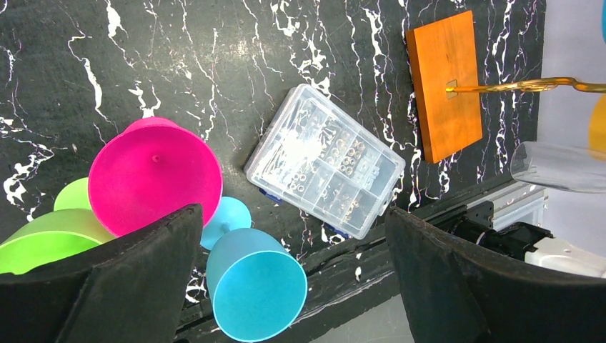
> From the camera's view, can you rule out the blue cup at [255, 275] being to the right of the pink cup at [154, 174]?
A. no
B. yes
A
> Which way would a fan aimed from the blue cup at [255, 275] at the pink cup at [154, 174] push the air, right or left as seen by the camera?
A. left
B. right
A
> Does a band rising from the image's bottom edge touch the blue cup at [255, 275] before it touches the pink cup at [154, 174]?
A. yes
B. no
A
